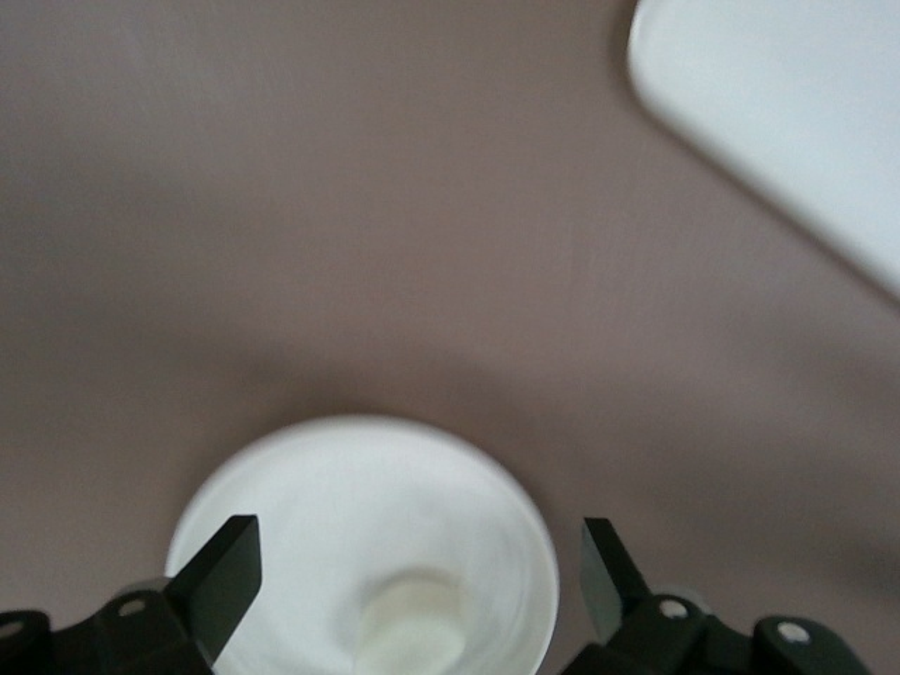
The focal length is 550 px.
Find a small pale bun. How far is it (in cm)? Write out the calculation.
Position in the image: (409, 627)
Opposite edges: (360, 625), (466, 625)
Span in the image = 466 - 360 = 106 px
Actual span ≈ 5.6 cm
Distance = focal length * actual span / span in the image = 550 * 5.6 / 106 = 29.1 cm
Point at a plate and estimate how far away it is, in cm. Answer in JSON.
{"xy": [322, 491], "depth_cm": 27.3}
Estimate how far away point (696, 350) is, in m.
0.28
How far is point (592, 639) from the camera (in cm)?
30.5
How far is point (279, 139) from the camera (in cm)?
24.9
